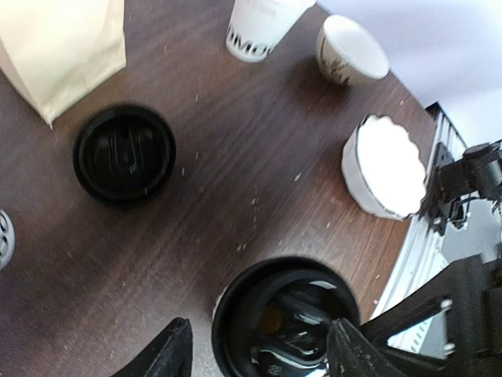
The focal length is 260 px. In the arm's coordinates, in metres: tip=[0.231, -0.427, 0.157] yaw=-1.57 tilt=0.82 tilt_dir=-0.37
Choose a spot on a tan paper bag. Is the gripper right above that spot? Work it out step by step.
Tan paper bag: pixel (61, 46)
Where the gripper would land: (202, 303)
Offset right in the picture ≈ -0.150 m
Offset up in the picture ≈ 0.179 m
Picture right, in the arm's axes = (cos(yaw), sin(yaw)) = (cos(-1.57), sin(-1.57)) = (0.001, -1.000)
Picture up, in the arm's axes = (-sin(yaw), cos(yaw)) = (1.000, 0.001)
Move = offset right × picture right + offset up × picture up = -0.150 × (0.001, -1.000) + 0.179 × (1.000, 0.001) = (0.179, 0.150) m
New position = tip + move = (0.231, -0.427) + (0.179, 0.150) = (0.410, -0.277) m
Length of the move = √(0.179² + 0.150²) = 0.234 m
Lined up (within 0.02 m)? 0.234 ≥ 0.02, so no
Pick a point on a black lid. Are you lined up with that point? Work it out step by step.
Black lid: pixel (124, 151)
Where the gripper would land: (202, 303)
Offset right in the picture ≈ -0.083 m
Offset up in the picture ≈ 0.125 m
Picture right, in the arm's axes = (cos(yaw), sin(yaw)) = (cos(-1.57), sin(-1.57)) = (0.001, -1.000)
Picture up, in the arm's axes = (-sin(yaw), cos(yaw)) = (1.000, 0.001)
Move = offset right × picture right + offset up × picture up = -0.083 × (0.001, -1.000) + 0.125 × (1.000, 0.001) = (0.125, 0.083) m
New position = tip + move = (0.231, -0.427) + (0.125, 0.083) = (0.356, -0.344) m
Length of the move = √(0.125² + 0.083²) = 0.150 m
Lined up (within 0.02 m)? 0.150 ≥ 0.02, so no
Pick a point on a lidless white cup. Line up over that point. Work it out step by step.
Lidless white cup: pixel (260, 23)
Where the gripper would land: (202, 303)
Offset right in the picture ≈ 0.024 m
Offset up in the picture ≈ 0.280 m
Picture right, in the arm's axes = (cos(yaw), sin(yaw)) = (cos(-1.57), sin(-1.57)) = (0.001, -1.000)
Picture up, in the arm's axes = (-sin(yaw), cos(yaw)) = (1.000, 0.001)
Move = offset right × picture right + offset up × picture up = 0.024 × (0.001, -1.000) + 0.280 × (1.000, 0.001) = (0.280, -0.024) m
New position = tip + move = (0.231, -0.427) + (0.280, -0.024) = (0.511, -0.451) m
Length of the move = √(0.280² + (-0.024)²) = 0.281 m
Lined up to begin with (within 0.02 m)? 0.281 ≥ 0.02, so no
